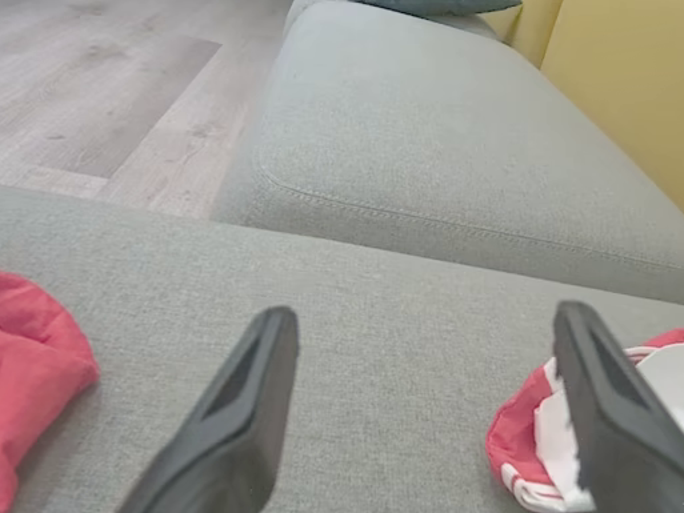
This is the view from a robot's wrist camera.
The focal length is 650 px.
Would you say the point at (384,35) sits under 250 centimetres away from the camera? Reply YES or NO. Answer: YES
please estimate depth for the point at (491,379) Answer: 33.8 centimetres
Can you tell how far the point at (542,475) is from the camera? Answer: 25.7 centimetres
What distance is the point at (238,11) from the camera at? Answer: 289.5 centimetres
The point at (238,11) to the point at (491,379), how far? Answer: 284.0 centimetres
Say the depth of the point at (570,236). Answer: 65.0 centimetres
